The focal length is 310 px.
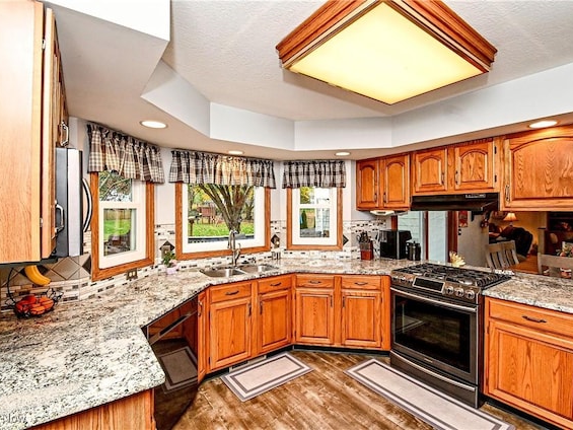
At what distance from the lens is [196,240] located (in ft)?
11.2

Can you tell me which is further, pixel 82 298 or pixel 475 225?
pixel 475 225

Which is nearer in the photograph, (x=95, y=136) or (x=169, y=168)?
(x=95, y=136)

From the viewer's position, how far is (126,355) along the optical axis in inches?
53.8

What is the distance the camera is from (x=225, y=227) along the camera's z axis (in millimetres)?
3638

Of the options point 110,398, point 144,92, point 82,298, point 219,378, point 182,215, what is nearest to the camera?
point 110,398

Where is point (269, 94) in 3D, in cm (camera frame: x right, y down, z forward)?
(-13, -94, 244)

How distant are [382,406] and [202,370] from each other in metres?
1.43

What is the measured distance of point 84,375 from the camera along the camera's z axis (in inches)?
47.5

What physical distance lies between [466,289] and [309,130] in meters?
1.99

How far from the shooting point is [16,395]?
1088 mm

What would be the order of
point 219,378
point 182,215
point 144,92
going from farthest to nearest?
point 182,215 > point 219,378 > point 144,92

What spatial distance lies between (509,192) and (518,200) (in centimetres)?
10

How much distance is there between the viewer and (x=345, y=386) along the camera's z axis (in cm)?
255

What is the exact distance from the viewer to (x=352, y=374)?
2.73 m

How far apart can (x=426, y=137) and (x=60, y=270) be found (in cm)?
304

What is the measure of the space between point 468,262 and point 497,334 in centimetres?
105

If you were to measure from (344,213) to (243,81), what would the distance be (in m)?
2.07

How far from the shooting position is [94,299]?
225 cm

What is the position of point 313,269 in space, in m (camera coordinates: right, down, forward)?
(0.28, 0.55, 3.17)

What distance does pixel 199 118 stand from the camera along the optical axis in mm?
2421

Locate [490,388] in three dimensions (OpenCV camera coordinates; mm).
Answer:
(1504, 1283, 2272)
